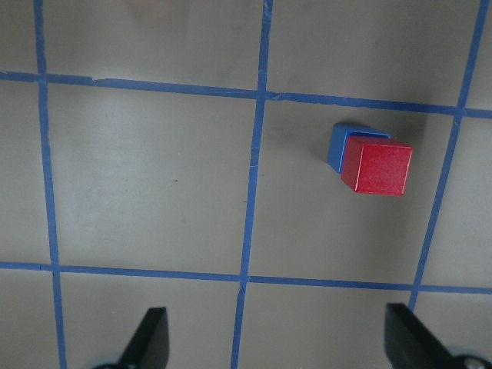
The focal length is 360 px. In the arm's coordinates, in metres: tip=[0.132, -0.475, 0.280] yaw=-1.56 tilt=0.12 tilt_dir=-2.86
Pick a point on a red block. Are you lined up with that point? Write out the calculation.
Red block: at (377, 161)
Going straight down, the gripper lands at: (250, 180)
Error right in the image ≈ 0.117 m
Error up in the image ≈ 0.036 m
Image right, in the arm's axes = (cos(yaw), sin(yaw)) = (cos(-1.56), sin(-1.56)) = (0.011, -1.000)
Image up, in the arm's axes = (-sin(yaw), cos(yaw)) = (1.000, 0.011)
Move = error right · image right + error up · image up = 0.117 · (0.011, -1.000) + 0.036 · (1.000, 0.011) = (0.037, -0.117) m
Target = tip + move = (0.132, -0.475) + (0.037, -0.117) = (0.169, -0.592) m
Length of the move = √(0.037² + (-0.117)²) = 0.123 m
Lined up (within 0.02 m)? 0.123 ≥ 0.02, so no
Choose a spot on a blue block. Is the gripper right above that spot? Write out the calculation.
Blue block: at (342, 130)
Going straight down, the gripper lands at: (250, 180)
Error right in the image ≈ 0.102 m
Error up in the image ≈ 0.061 m
Image right, in the arm's axes = (cos(yaw), sin(yaw)) = (cos(-1.56), sin(-1.56)) = (0.011, -1.000)
Image up, in the arm's axes = (-sin(yaw), cos(yaw)) = (1.000, 0.011)
Move = error right · image right + error up · image up = 0.102 · (0.011, -1.000) + 0.061 · (1.000, 0.011) = (0.062, -0.101) m
Target = tip + move = (0.132, -0.475) + (0.062, -0.101) = (0.194, -0.576) m
Length of the move = √(0.062² + (-0.101)²) = 0.119 m
Lined up (within 0.02 m)? 0.119 ≥ 0.02, so no
